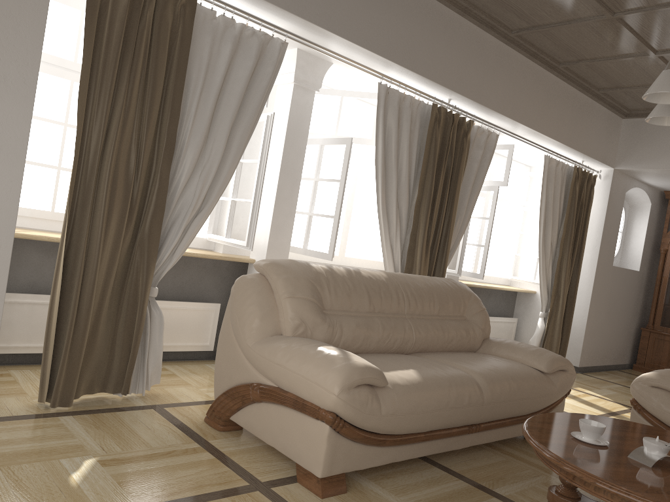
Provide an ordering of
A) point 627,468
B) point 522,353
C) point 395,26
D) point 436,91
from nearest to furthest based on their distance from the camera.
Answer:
1. point 627,468
2. point 522,353
3. point 395,26
4. point 436,91

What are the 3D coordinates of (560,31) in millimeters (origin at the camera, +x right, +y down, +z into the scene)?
(1737, -1691, 4471)

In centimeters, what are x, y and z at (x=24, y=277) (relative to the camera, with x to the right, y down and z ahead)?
(-184, 16, 344)

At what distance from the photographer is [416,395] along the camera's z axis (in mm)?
2657

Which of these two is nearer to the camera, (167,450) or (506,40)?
(167,450)

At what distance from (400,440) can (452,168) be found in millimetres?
2701

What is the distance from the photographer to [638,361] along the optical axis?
24.0ft

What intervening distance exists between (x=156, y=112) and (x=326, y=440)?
187cm

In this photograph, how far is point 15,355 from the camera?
136 inches

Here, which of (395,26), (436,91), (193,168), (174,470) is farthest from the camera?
(436,91)

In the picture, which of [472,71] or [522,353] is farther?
[472,71]

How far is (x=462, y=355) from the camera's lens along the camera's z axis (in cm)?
350

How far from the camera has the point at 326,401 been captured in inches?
92.8

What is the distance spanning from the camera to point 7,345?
3.32 metres

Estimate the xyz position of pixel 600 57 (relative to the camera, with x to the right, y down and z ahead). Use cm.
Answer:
(222, -162, 487)

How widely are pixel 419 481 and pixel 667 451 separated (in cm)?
104

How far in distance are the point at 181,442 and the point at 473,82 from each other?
11.2 feet

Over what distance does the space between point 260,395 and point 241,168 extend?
1867 mm

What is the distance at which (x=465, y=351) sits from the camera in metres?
3.80

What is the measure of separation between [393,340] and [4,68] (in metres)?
2.30

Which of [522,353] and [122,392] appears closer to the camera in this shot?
[122,392]

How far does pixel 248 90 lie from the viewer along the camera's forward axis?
3.50m

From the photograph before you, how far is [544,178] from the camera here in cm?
580
